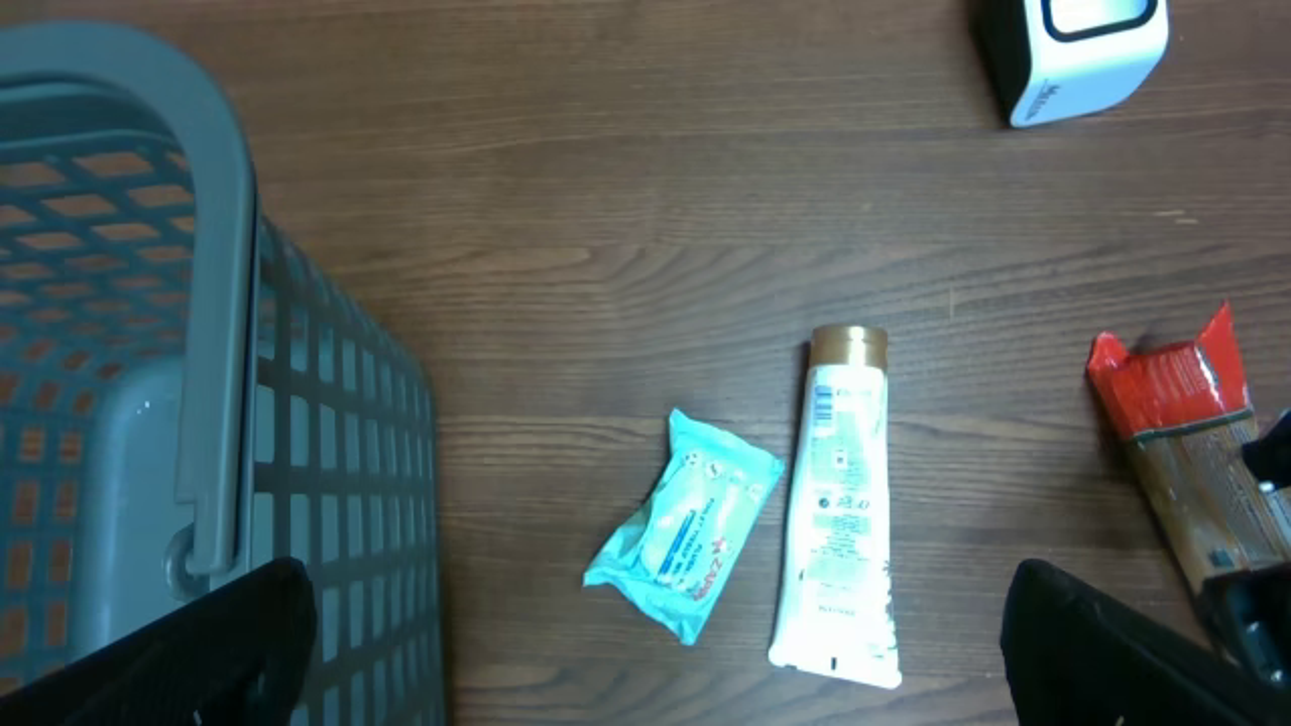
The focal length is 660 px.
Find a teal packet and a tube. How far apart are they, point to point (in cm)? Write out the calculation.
Teal packet: at (666, 557), depth ≈ 39.9 cm
Tube: at (836, 628), depth ≈ 38.4 cm
Difference across the image ≈ 10.6 cm
Depth difference = 39.9 - 38.4 = 1.5 cm
Total distance = √(difference across the image² + depth difference²) = √(10.6² + 1.5²) = 10.7 cm
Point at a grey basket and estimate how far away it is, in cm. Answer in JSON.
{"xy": [216, 414], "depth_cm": 17.1}
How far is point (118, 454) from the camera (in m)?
0.436
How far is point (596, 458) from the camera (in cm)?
44.5
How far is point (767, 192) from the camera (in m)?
0.476
